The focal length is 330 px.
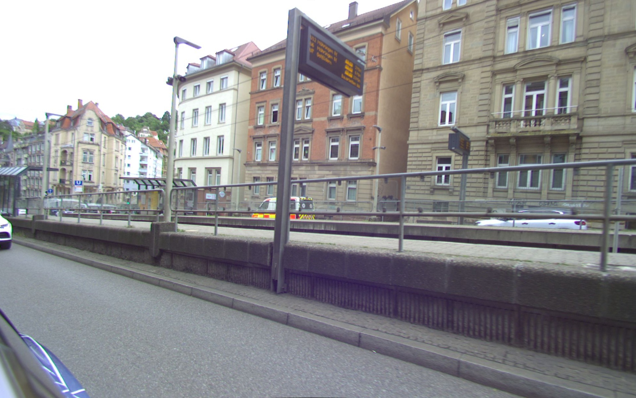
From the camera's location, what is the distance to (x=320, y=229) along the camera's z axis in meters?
14.2

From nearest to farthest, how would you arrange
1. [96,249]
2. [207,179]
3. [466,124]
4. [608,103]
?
[96,249] → [608,103] → [466,124] → [207,179]

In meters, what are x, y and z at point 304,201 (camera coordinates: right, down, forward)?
(-0.57, 0.23, 22.35)

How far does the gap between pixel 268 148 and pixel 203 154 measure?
1082 cm

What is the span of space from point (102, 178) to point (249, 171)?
2080 inches

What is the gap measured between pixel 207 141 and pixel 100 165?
43092 mm

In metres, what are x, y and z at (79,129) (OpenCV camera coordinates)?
(-45.77, -13.04, 64.64)

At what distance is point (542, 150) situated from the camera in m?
18.5

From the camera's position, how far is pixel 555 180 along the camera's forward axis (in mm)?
18419

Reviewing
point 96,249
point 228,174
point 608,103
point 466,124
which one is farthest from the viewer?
point 228,174

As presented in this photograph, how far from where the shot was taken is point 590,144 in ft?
56.1

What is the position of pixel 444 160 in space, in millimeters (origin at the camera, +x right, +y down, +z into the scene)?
(10219, -2820, 25740)

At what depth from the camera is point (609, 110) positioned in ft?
55.0

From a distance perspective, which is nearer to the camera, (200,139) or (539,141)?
(539,141)

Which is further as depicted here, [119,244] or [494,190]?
[494,190]

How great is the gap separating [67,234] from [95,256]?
2.68 meters

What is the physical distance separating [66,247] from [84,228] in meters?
1.56

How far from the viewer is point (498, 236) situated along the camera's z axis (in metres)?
10.0

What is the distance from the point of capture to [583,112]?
17.5 metres

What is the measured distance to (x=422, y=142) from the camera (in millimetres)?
22440

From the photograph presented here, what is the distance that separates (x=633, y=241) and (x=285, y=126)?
366 inches

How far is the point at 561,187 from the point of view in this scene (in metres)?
18.2
